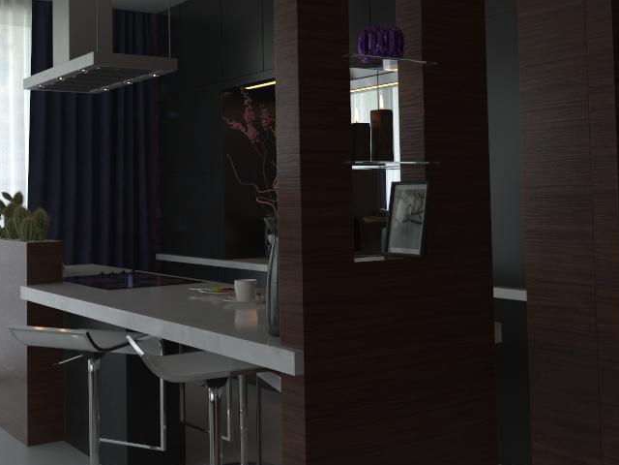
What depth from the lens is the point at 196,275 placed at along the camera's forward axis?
5848 millimetres

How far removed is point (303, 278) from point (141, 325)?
3.09 ft

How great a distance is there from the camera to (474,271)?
2.64 m

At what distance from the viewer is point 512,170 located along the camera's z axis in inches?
142

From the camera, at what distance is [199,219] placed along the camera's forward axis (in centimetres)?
579

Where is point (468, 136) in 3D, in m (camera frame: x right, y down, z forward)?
(0.48, -0.29, 2.61)

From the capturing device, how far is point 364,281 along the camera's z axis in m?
2.38

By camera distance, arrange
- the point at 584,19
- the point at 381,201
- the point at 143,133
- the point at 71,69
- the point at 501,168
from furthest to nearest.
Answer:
the point at 143,133
the point at 381,201
the point at 71,69
the point at 501,168
the point at 584,19

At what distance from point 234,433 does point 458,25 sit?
2.51 metres

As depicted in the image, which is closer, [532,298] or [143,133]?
[532,298]

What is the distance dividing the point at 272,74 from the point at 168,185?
1.50 metres

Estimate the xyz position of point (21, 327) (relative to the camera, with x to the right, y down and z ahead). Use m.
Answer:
(-1.04, 0.34, 3.10)

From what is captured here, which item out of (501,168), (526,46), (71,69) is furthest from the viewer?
(71,69)

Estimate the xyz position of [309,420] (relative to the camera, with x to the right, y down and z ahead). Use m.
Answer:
(0.00, 0.49, 2.28)

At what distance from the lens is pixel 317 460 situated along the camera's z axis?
90.4 inches

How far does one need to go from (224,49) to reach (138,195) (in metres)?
1.42

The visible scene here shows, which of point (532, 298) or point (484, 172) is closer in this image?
point (484, 172)

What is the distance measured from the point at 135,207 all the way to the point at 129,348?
9.77 feet

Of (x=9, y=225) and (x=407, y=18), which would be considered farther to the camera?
(x=9, y=225)

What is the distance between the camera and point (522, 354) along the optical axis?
11.9 ft

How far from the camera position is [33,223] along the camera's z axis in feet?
13.7

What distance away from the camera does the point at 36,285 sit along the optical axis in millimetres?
4069

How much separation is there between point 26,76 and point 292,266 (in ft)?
13.7
